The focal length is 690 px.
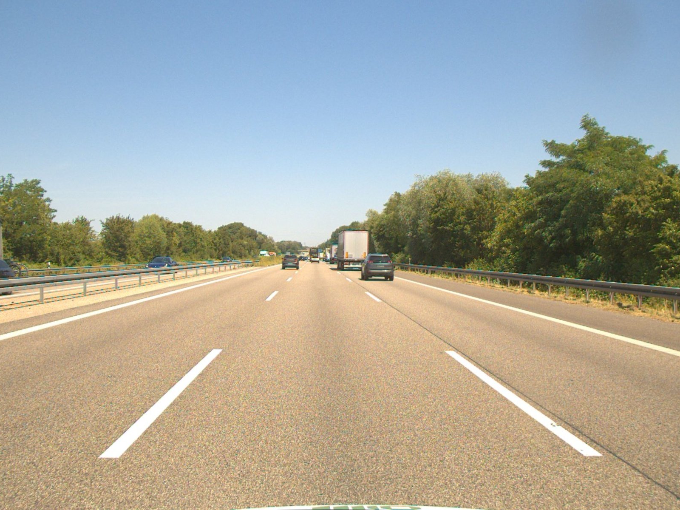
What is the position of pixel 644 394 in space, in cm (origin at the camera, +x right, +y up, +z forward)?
(345, -150, 784)

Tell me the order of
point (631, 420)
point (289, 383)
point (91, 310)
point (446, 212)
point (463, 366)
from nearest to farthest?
point (631, 420) < point (289, 383) < point (463, 366) < point (91, 310) < point (446, 212)

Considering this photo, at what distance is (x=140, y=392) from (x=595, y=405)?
4.87 metres

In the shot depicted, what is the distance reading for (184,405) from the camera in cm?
692

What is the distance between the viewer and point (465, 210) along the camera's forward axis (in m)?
60.3

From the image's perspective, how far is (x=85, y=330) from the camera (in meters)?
13.3

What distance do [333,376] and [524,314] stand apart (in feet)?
35.9

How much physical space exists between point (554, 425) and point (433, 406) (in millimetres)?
1282

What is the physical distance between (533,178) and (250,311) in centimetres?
2510

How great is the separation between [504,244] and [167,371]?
1605 inches

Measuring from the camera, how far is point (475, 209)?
56.1 meters

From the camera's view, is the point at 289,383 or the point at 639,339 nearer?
the point at 289,383

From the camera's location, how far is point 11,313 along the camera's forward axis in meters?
16.8

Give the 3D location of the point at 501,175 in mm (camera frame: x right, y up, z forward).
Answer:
(16770, 7867, 71526)

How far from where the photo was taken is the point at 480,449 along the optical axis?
18.1 feet

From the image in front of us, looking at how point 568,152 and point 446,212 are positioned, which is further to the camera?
point 446,212

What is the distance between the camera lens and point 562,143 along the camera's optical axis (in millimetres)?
38896

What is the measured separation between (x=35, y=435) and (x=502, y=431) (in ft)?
13.1

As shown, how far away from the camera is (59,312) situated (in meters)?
17.3

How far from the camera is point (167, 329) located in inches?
545

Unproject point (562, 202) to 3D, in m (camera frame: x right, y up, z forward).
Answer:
(12.60, 2.87, 39.13)

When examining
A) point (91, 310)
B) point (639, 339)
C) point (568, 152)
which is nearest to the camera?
point (639, 339)

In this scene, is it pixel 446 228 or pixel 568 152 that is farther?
pixel 446 228
